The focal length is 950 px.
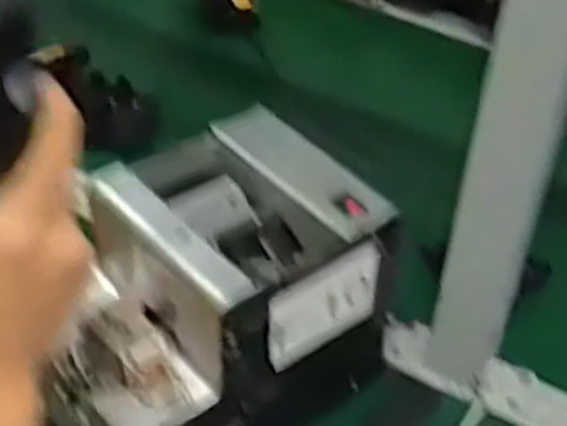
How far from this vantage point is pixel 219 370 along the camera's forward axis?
0.496m

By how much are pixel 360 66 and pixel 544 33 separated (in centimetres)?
63.9

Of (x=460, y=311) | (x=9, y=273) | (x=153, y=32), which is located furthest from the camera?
(x=153, y=32)

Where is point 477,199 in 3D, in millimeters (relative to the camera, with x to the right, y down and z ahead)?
(109, -7, 530)

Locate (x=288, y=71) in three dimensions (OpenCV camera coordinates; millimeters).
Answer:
(6, -169, 1150)

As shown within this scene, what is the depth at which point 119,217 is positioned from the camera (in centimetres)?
52.1

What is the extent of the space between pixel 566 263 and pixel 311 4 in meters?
0.506

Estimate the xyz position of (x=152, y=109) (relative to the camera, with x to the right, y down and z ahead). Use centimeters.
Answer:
(-11.4, -9.0, 84.2)

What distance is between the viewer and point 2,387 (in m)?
0.416

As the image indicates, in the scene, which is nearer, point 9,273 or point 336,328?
point 9,273

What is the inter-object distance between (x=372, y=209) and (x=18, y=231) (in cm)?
20.1

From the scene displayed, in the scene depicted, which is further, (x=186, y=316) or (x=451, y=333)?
(x=451, y=333)

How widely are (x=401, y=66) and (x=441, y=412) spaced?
0.529 m

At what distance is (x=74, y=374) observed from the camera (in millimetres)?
515

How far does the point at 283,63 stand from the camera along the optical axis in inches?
45.18

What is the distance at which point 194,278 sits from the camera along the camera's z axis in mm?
481

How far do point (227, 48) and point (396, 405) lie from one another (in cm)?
48.4

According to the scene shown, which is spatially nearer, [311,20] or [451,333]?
[451,333]

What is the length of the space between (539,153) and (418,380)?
0.636 feet

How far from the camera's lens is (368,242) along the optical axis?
0.517 meters

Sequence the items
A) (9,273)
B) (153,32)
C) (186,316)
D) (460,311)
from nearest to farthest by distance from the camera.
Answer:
(9,273)
(186,316)
(460,311)
(153,32)

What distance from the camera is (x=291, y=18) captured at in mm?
1110

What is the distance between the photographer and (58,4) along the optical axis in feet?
3.373
